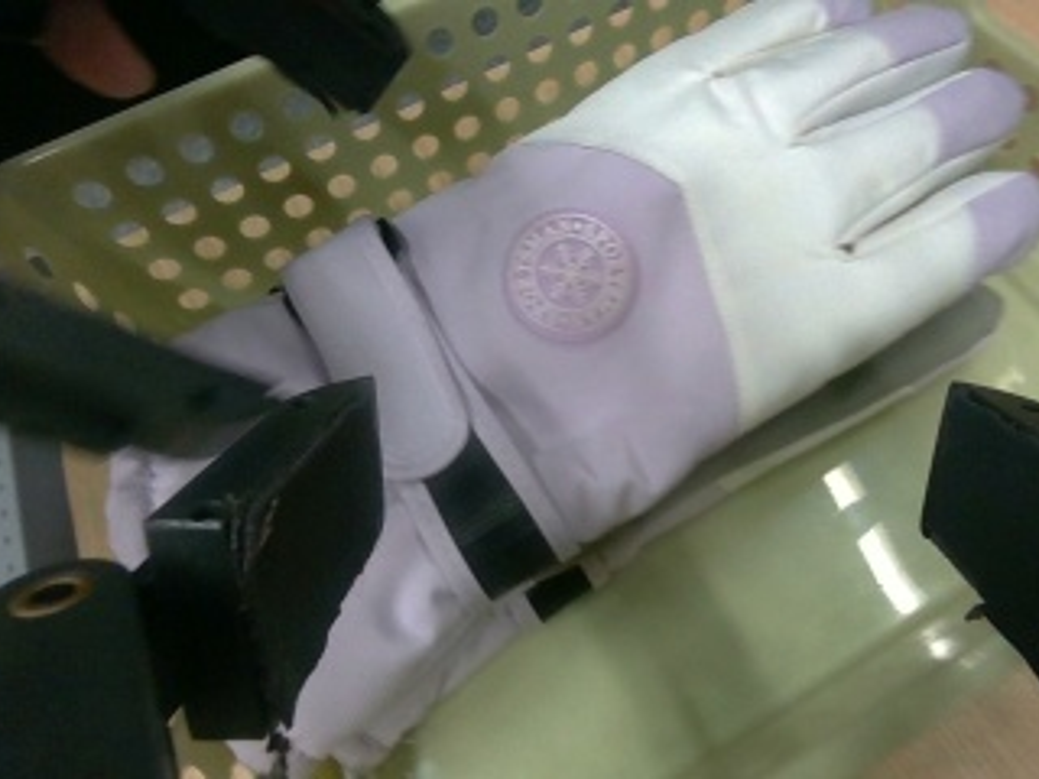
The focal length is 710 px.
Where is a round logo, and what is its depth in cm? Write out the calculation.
Location: (573, 274)
Opposite edges: (508, 277), (634, 277)
Size in the image = 634 - 508 = 126 px
True size ~ 2.9 cm
Distance = focal length * true size / size in the image = 710 * 2.9 / 126 = 16.3 cm
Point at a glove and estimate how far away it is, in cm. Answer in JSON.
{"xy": [728, 228], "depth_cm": 16.3}
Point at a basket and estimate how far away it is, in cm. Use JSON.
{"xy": [777, 647], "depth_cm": 18.1}
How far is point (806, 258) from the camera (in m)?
0.159
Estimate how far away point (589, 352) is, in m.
0.160
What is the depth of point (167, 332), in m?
0.225
